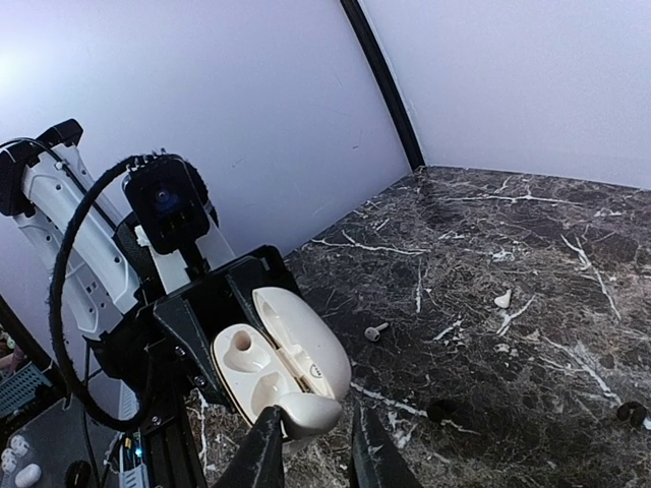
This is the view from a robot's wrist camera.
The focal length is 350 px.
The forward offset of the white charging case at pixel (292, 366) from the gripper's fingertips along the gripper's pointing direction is 2.3 centimeters.
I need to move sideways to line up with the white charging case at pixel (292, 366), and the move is 0.8 centimeters to the left.
